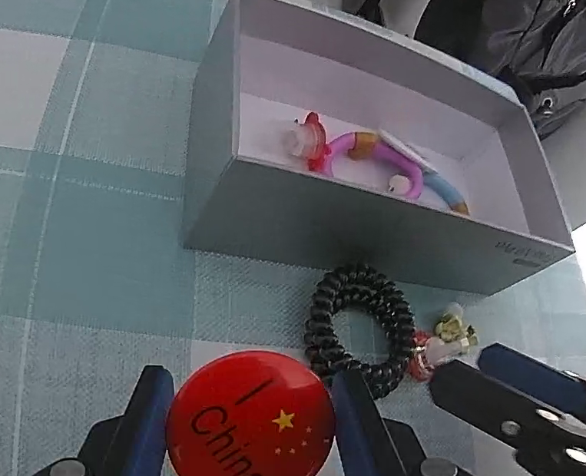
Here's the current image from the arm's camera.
For this image, determine the depth of pixel (322, 225).
Answer:
175 mm
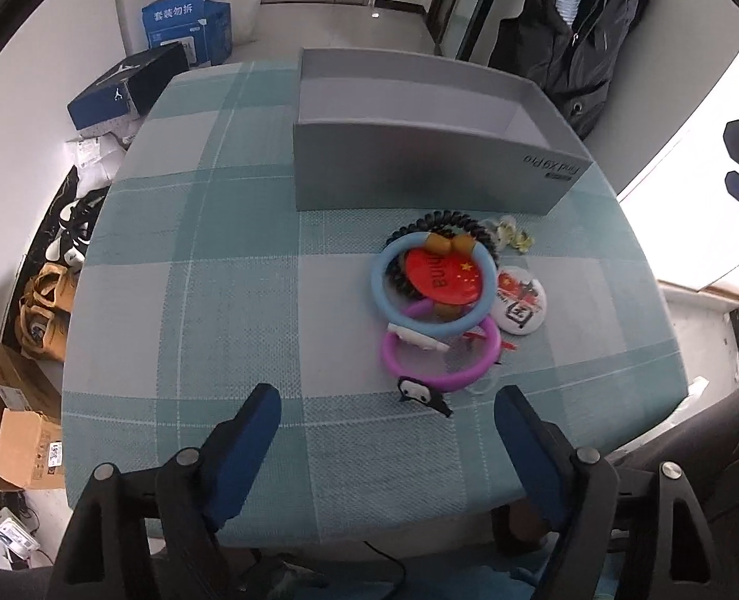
For this image, determine the depth of pixel (637, 384).
Answer:
164 mm
